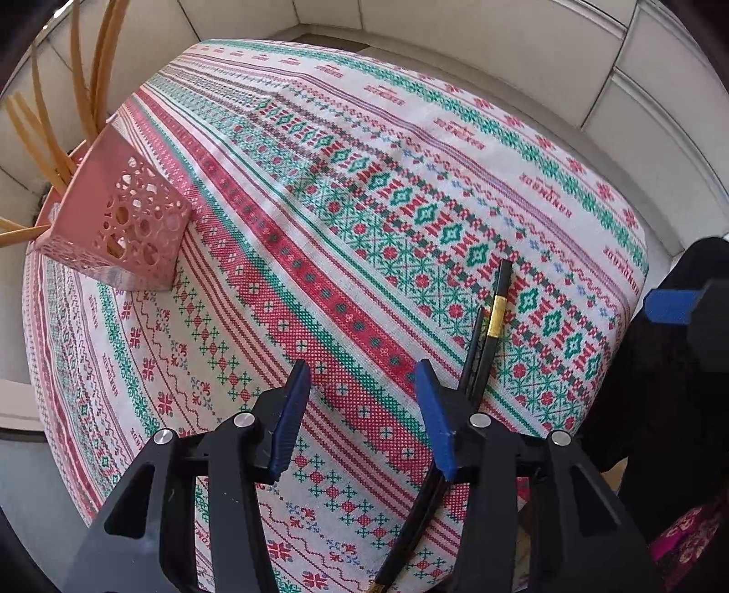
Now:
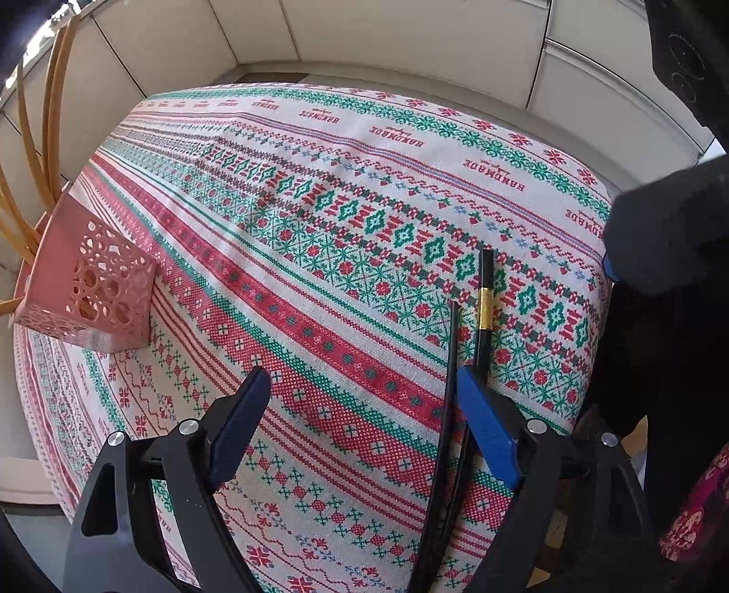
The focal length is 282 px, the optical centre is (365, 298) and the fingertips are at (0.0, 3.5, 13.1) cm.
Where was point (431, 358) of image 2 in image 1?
[453, 358]
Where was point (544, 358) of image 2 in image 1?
[554, 382]
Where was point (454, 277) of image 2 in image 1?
[491, 286]
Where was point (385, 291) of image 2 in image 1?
[424, 284]
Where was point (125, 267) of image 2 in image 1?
[159, 208]
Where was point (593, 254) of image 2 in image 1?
[620, 295]
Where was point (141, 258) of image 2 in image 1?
[177, 201]
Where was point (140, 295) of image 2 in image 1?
[170, 238]
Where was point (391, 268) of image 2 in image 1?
[433, 263]
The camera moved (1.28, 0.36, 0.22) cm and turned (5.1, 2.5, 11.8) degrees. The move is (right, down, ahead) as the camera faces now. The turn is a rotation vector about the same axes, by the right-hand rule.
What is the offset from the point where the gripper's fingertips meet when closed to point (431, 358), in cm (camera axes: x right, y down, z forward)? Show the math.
Match in image 1: (453, 358)
Lens distortion: too large to triangulate
Depth ~ 12.3 cm
Right of the camera = (x - centre x) * depth / focal length = (431 - 365) * 12.3 / 282 = 2.9 cm
Down from the camera = (y - centre y) * depth / focal length = (358 - 298) * 12.3 / 282 = 2.6 cm
From the fingertips = (right, down, depth) - fingertips = (2.9, 2.6, 12.3) - (0.0, 3.5, 13.1) = (2.9, -0.9, -0.8) cm
Is that point where the fingertips would close? maybe
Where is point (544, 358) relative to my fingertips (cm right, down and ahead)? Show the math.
Match in image 1: (554, 382)
Lens distortion: too large to triangulate
Depth ~ 11.3 cm
Right of the camera ~ 8.6 cm
Down from the camera ~ 2.9 cm
From the fingertips = (right, down, depth) - fingertips = (8.6, 2.9, 11.3) - (0.0, 3.5, 13.1) = (8.6, -0.6, -1.8) cm
Is that point where the fingertips would close? no
